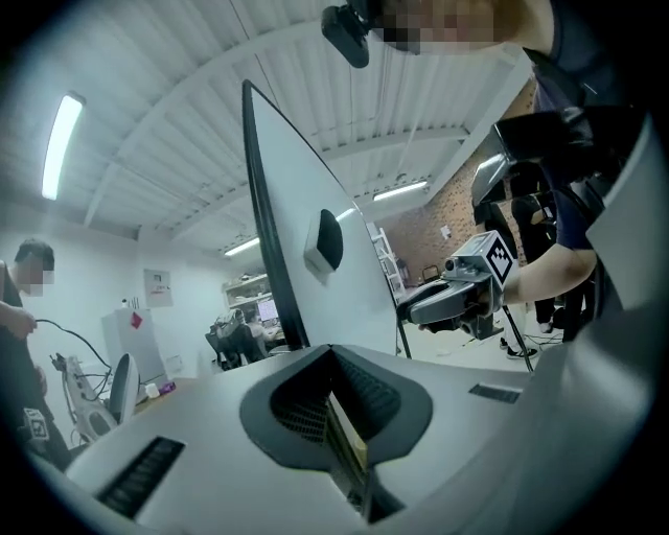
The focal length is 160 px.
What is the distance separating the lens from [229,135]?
1.230m

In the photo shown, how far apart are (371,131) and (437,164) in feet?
7.182

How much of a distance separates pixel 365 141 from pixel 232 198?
7.012ft

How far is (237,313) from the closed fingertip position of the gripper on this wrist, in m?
2.418

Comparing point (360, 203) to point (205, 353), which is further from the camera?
point (360, 203)

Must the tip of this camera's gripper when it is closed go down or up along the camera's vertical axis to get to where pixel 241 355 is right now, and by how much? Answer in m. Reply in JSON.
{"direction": "down", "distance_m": 1.358}

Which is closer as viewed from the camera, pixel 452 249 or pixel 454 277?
pixel 454 277

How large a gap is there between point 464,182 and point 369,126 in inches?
92.69

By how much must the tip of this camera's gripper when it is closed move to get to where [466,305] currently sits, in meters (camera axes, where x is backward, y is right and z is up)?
(-0.048, 0.161, -0.001)

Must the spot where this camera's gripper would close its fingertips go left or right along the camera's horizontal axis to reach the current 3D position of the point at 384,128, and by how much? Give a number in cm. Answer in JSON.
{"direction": "right", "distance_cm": 70.7}

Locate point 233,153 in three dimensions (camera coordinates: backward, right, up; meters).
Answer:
(-1.473, -1.175, 1.316)

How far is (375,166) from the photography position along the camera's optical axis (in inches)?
101.04

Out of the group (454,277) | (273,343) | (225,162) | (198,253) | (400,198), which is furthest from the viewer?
(400,198)

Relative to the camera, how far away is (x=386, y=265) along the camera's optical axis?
351.8 cm

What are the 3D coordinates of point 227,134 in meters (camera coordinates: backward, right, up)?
(-1.207, -1.115, 1.375)

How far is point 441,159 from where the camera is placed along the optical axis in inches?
104.25

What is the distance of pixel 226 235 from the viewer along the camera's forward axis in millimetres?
3153

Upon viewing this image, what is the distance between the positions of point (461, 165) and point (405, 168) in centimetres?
120.5

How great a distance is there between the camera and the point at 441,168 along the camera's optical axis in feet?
9.508

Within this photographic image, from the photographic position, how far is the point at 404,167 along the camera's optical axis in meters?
2.763

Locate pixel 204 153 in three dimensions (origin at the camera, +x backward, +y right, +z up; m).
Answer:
(-1.276, -1.456, 1.257)

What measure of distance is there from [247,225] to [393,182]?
3.398m

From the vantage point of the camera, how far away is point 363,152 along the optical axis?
6.200ft

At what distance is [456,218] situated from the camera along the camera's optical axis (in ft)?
9.853

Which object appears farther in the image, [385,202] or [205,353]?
[385,202]

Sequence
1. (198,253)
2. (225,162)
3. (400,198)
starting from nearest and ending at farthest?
(225,162)
(198,253)
(400,198)

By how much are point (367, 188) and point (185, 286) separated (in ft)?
14.239
